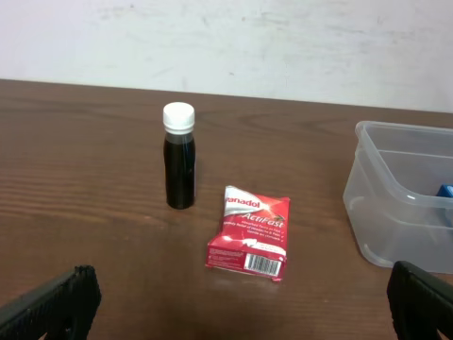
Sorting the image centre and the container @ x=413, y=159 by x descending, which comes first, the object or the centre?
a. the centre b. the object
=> b
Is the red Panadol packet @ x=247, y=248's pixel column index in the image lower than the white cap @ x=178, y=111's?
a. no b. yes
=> a
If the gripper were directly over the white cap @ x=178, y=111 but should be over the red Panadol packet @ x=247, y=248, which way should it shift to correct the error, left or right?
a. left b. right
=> b
